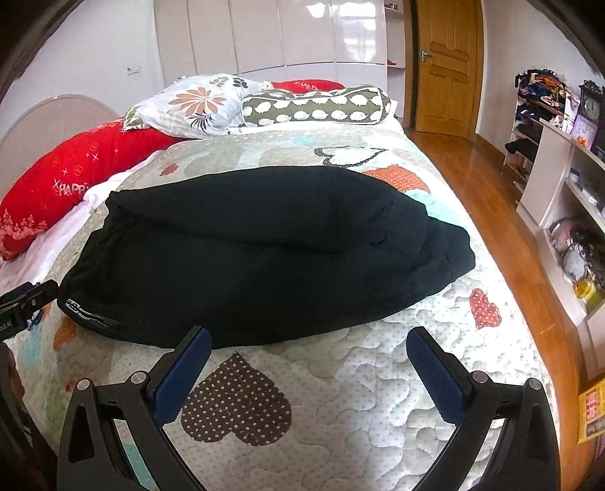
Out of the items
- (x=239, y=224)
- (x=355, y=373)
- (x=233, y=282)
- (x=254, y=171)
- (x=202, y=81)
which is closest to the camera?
(x=355, y=373)

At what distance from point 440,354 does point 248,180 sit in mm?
260

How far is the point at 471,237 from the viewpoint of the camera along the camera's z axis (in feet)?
0.739

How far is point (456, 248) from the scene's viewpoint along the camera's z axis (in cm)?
17.0

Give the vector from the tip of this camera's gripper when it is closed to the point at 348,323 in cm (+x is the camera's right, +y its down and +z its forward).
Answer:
(2.8, 0.9, 3.4)

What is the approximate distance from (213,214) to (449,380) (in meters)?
0.256

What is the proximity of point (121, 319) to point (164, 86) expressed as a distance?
8.870 ft

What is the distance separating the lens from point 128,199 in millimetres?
298

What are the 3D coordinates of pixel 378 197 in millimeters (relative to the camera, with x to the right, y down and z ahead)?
(59, -54, 186)

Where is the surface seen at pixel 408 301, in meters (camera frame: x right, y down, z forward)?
(0.077, 0.031, 0.165)

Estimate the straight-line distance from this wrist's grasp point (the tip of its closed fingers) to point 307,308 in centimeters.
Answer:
3.8

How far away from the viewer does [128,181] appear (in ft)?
1.451

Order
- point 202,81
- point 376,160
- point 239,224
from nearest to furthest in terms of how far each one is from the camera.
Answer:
point 239,224 < point 376,160 < point 202,81

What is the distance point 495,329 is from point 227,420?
0.222m

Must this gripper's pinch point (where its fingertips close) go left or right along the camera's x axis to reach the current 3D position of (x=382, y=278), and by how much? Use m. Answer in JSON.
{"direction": "right", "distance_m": 0.055}

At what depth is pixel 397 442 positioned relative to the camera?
102 millimetres

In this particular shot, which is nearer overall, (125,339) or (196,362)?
(196,362)

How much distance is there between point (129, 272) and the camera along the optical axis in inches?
8.05

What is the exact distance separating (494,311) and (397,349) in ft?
0.352

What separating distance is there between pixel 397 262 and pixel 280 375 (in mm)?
121

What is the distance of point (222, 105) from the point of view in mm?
600

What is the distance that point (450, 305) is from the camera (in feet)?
0.545

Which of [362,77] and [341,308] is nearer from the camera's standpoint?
[341,308]

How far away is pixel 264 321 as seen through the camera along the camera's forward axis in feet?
0.541

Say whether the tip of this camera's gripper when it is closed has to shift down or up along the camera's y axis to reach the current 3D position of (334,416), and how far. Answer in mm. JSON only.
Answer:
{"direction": "down", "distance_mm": 60}

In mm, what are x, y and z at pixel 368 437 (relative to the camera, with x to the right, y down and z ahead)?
(36, 107, 108)

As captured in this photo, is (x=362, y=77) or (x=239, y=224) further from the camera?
(x=362, y=77)
